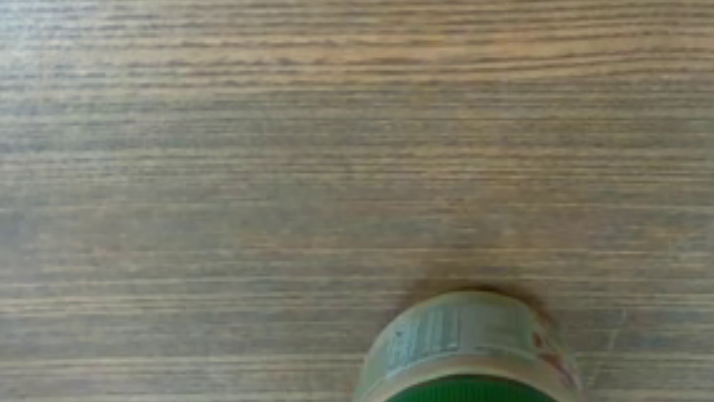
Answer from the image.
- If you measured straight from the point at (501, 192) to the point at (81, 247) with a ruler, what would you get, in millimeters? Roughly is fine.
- 126 mm.
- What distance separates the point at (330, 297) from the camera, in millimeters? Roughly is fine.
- 254 mm.
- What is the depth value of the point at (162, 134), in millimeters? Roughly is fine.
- 248 mm.
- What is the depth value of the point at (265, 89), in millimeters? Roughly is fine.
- 240 mm.
